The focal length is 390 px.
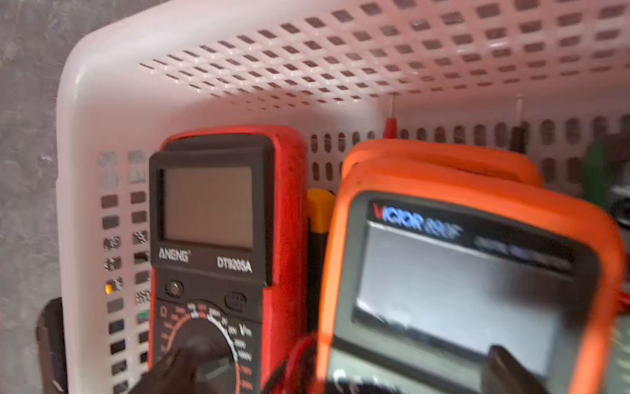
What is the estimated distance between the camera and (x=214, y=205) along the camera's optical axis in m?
0.187

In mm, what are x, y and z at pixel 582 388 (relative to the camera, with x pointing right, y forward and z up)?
(69, 102, -45)

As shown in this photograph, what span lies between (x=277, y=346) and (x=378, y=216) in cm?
8.6

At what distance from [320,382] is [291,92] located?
0.124 meters

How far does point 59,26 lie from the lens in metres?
0.393

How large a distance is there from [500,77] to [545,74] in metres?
0.016

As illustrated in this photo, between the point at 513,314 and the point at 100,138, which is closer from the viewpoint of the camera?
the point at 513,314

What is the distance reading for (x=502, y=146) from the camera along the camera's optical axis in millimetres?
174

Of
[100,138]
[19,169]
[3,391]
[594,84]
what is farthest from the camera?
[3,391]

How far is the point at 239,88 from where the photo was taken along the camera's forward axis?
0.196 metres

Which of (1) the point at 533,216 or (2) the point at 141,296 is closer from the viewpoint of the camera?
(1) the point at 533,216

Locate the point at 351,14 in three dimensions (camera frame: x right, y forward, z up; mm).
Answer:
(12, 121, 56)

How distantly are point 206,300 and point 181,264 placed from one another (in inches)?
0.86

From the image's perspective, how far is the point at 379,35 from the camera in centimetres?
13.2

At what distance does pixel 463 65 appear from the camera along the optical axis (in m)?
0.148

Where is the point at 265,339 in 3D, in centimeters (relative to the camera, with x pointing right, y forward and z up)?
(-2.1, 17.7, -5.6)

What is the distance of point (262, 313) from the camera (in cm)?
17.6

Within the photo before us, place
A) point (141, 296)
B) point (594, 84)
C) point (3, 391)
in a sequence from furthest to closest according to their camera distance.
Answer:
point (3, 391) → point (141, 296) → point (594, 84)

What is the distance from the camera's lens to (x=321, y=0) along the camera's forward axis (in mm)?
116

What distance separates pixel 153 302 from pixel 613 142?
0.707ft

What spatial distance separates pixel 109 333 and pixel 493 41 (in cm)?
22.4

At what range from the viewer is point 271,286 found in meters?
0.174

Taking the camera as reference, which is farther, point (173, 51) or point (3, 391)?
point (3, 391)
